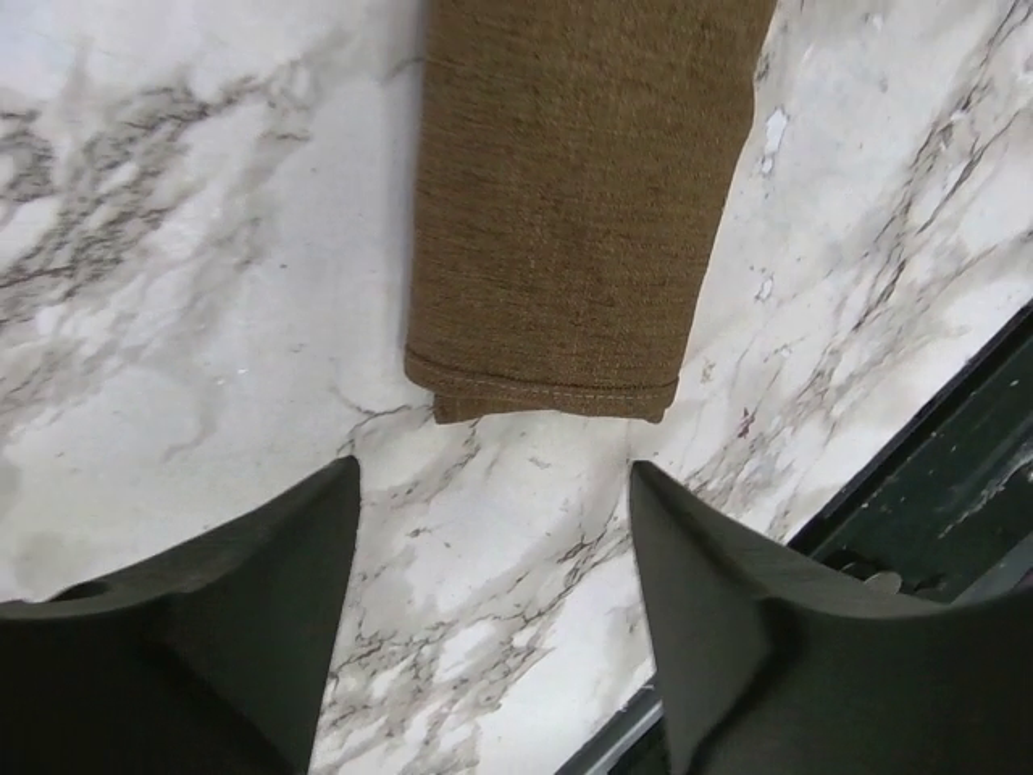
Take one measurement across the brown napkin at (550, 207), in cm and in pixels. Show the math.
Real size ~ 8.4 cm
Edge pixels: (417, 199), (718, 218)
Size in the image = sqrt((718 - 417)**2 + (218 - 199)**2) = 302 px
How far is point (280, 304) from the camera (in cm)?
18.5
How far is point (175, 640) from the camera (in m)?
0.068
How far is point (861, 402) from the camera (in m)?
0.268
